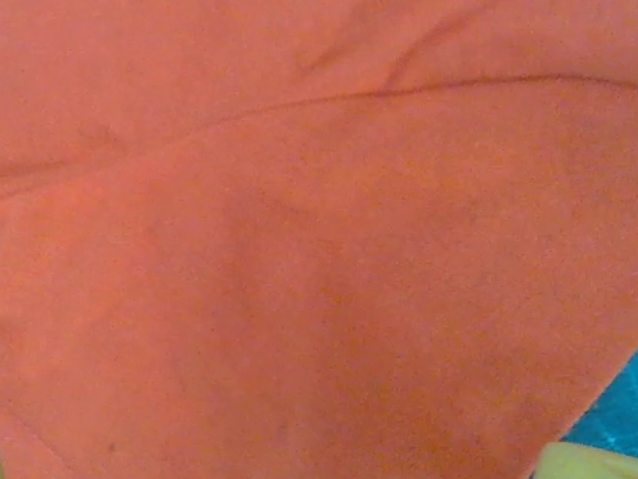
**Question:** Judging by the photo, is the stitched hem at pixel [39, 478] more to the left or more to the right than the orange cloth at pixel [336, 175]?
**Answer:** Left

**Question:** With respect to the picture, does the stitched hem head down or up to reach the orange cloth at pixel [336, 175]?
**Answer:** Up

